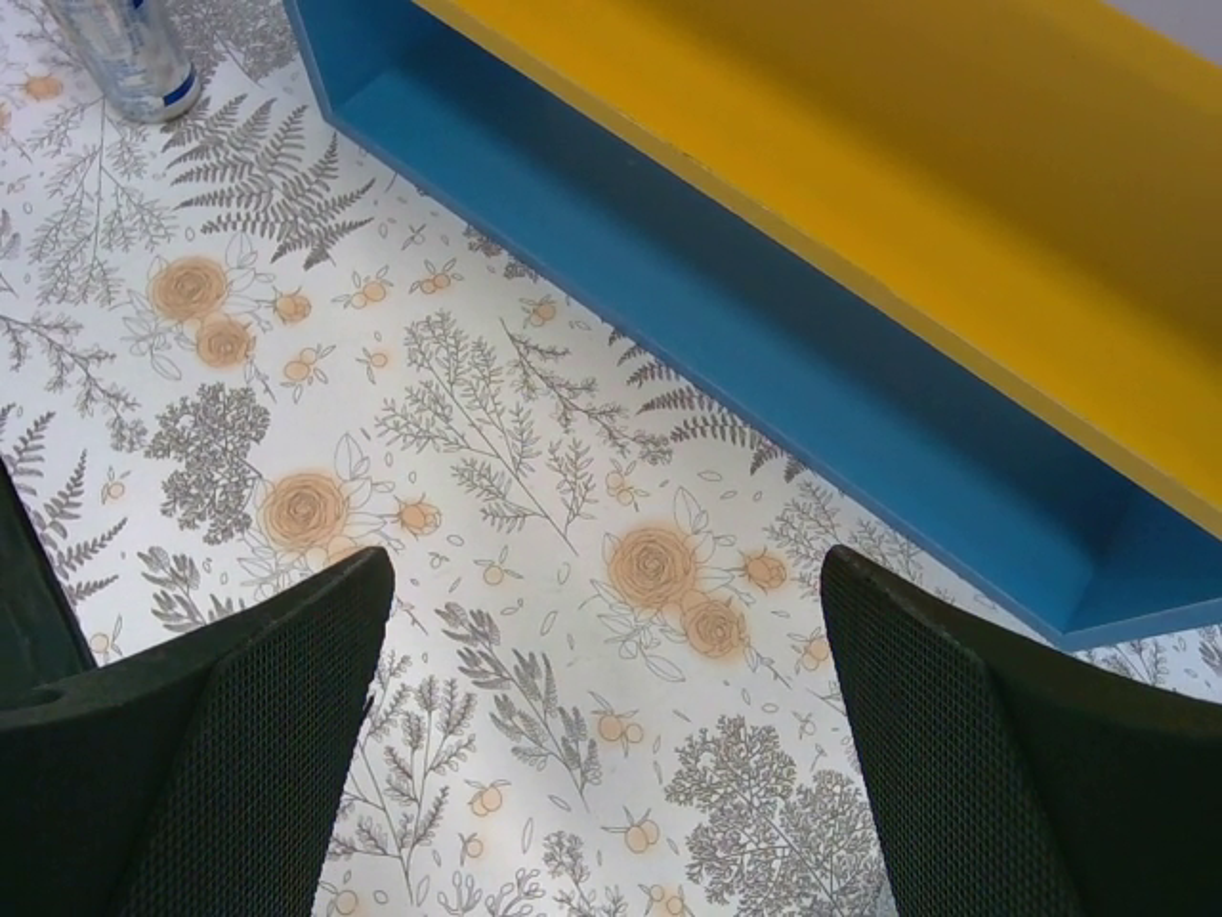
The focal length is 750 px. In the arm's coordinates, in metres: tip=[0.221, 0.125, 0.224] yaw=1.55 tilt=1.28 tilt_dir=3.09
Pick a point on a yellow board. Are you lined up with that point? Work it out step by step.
Yellow board: at (999, 167)
Where the gripper would land if lowered straight down: (568, 689)
Offset right in the image ≈ 0.158 m
Offset up in the image ≈ 0.180 m
Image right, in the arm's axes = (cos(yaw), sin(yaw)) = (cos(1.55), sin(1.55)) = (0.021, 1.000)
Image up, in the arm's axes = (-sin(yaw), cos(yaw)) = (-1.000, 0.021)
Move = offset right × image right + offset up × image up = 0.158 × (0.021, 1.000) + 0.180 × (-1.000, 0.021) = (-0.177, 0.162) m
Goal = tip + move = (0.221, 0.125) + (-0.177, 0.162) = (0.044, 0.287) m
Distance to move = √((-0.177)² + 0.162²) = 0.240 m
Lined up (within 0.02 m)? 0.240 ≥ 0.02, so no
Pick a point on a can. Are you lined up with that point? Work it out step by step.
Can: at (128, 46)
Where the gripper would land if lowered straight down: (568, 689)
Offset right in the image ≈ -0.243 m
Offset up in the image ≈ 0.318 m
Image right, in the arm's axes = (cos(yaw), sin(yaw)) = (cos(1.55), sin(1.55)) = (0.021, 1.000)
Image up, in the arm's axes = (-sin(yaw), cos(yaw)) = (-1.000, 0.021)
Move = offset right × image right + offset up × image up = -0.243 × (0.021, 1.000) + 0.318 × (-1.000, 0.021) = (-0.323, -0.236) m
Goal = tip + move = (0.221, 0.125) + (-0.323, -0.236) = (-0.102, -0.111) m
Distance to move = √((-0.323)² + (-0.236)²) = 0.400 m
Lined up (within 0.02 m)? 0.400 ≥ 0.02, so no
